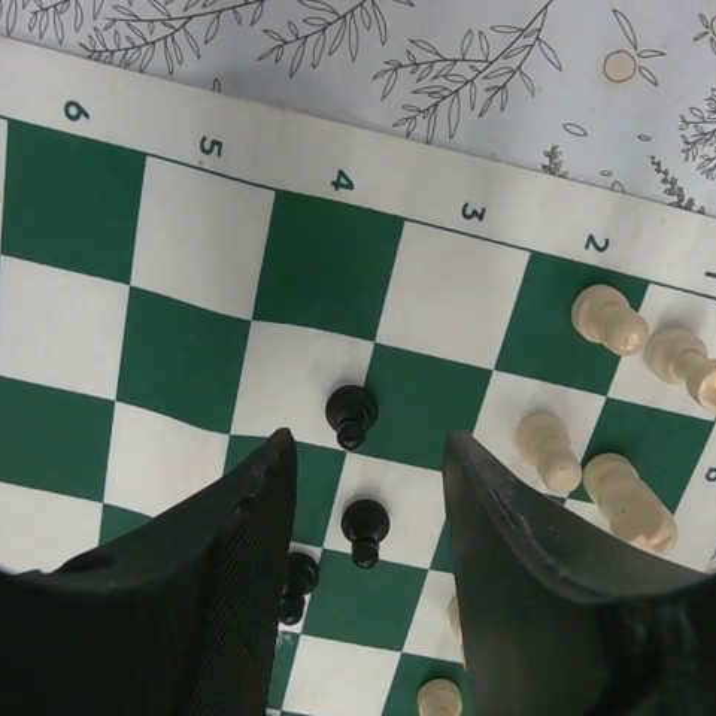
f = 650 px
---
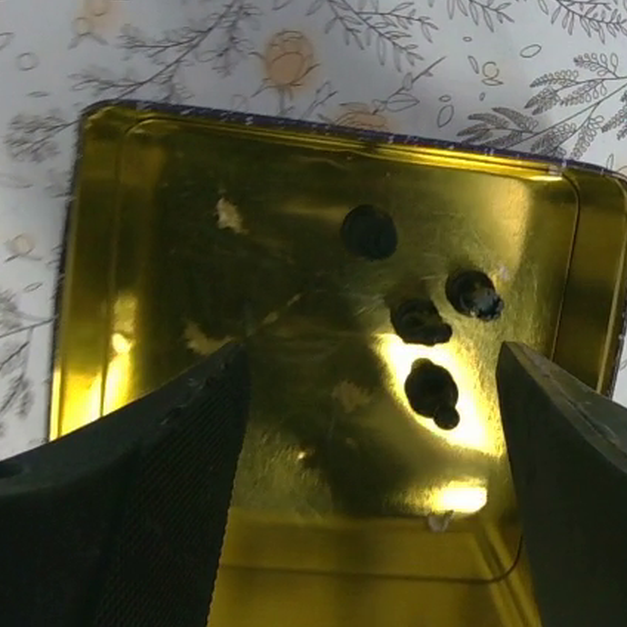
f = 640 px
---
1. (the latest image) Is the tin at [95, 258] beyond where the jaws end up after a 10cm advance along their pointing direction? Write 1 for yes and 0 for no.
0
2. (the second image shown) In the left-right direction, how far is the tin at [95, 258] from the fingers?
Left by 8.8cm
